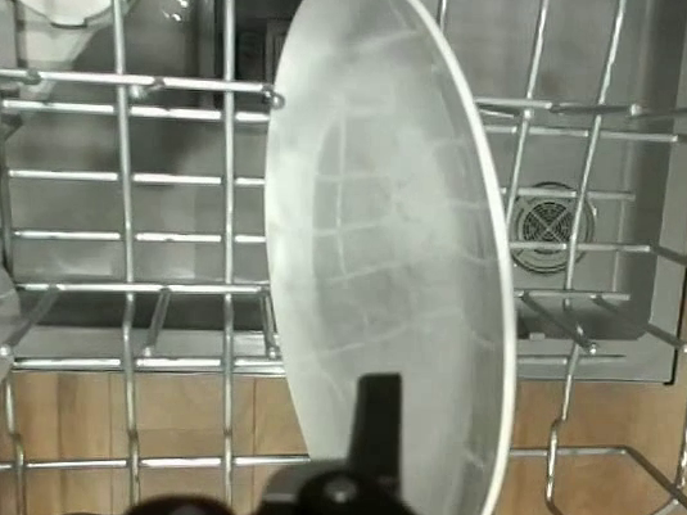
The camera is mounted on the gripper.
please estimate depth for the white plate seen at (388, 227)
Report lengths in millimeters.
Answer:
306 millimeters
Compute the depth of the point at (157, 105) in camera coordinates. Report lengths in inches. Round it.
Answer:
16 inches
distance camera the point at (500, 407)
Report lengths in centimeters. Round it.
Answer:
24 centimeters
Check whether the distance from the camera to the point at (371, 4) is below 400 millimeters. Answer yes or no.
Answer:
yes
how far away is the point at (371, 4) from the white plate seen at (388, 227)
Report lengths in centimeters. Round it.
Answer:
7 centimeters
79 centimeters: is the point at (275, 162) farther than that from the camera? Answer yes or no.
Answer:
no
